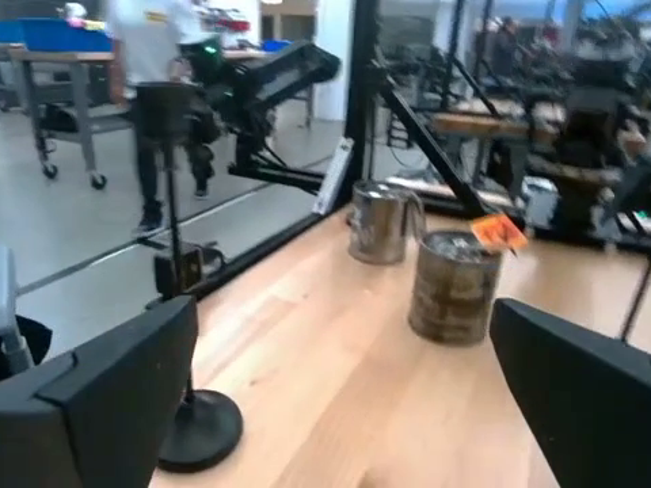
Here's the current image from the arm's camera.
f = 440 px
Operator: Let me know the depth of the table at (297,353). Report lengths in inches.
Robot: about 15.7 inches
Operator: Estimate how far from the lens the spot at pixel (72,90) is. Report lengths in inches.
Robot: about 124.8 inches
Operator: I need the actual distance from the spot at pixel (21,199) to the table at (297,353), not the on-screen one. Report lengths in inches.
Robot: about 137.2 inches
Operator: Length of the straight line joining the spot at pixel (37,38) and the spot at pixel (72,90), in inches?
Robot: about 15.1 inches
Operator: The spot at pixel (570,166) and the spot at pixel (261,361): which is further from the camera?
Robot: the spot at pixel (570,166)
Operator: Now find how far the spot at pixel (570,166) is from the spot at pixel (201,336). Report lengths in inches.
Robot: about 17.8 inches
Operator: How far is the spot at pixel (612,141) away from the spot at pixel (261,361), in inches?
Robot: about 17.5 inches
